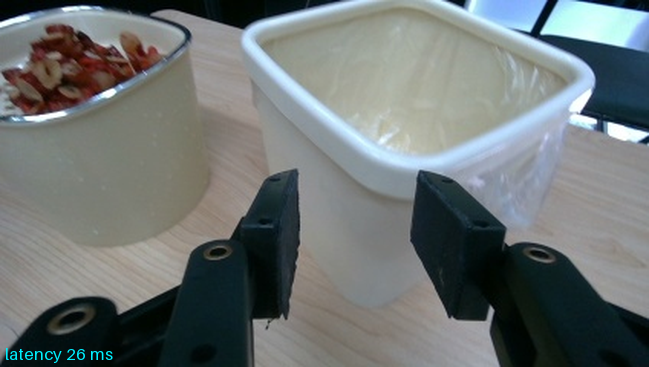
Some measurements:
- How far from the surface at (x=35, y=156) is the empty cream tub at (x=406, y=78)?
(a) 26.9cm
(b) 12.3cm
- (a)
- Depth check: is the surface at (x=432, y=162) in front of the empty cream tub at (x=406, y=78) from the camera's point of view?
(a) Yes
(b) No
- (a)
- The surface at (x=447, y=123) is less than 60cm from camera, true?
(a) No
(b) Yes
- (b)
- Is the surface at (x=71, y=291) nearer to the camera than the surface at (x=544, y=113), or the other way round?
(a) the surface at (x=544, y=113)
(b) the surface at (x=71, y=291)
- (a)
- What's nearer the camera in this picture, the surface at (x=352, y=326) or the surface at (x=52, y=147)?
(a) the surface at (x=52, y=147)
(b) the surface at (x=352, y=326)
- (a)
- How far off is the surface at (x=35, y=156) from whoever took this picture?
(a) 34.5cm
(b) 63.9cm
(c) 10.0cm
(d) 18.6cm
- (d)
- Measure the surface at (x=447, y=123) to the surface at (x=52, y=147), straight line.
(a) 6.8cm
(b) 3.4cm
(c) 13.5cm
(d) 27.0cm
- (d)
